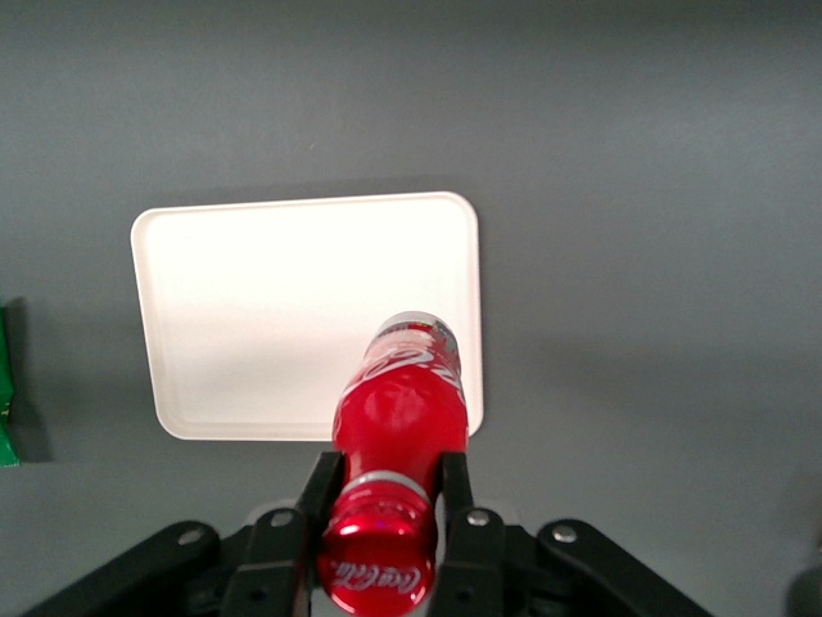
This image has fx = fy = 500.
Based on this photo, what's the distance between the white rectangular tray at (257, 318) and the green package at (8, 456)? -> 36.2 cm.
